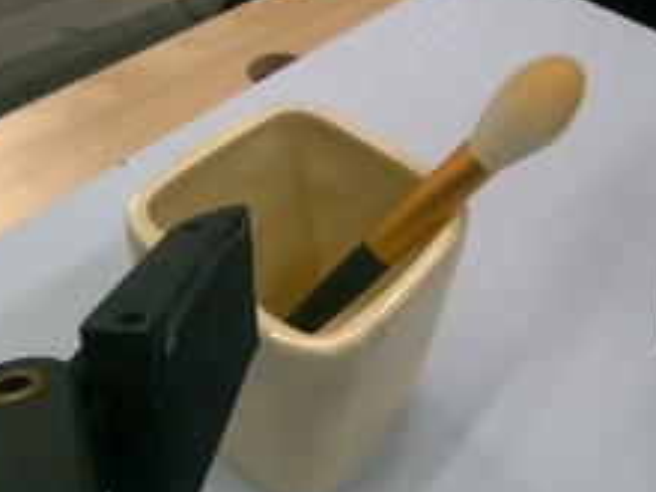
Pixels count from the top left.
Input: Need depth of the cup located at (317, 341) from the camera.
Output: ~6.5 inches
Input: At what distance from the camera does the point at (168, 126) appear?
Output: ~16.5 inches
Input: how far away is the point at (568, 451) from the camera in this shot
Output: ~10.4 inches
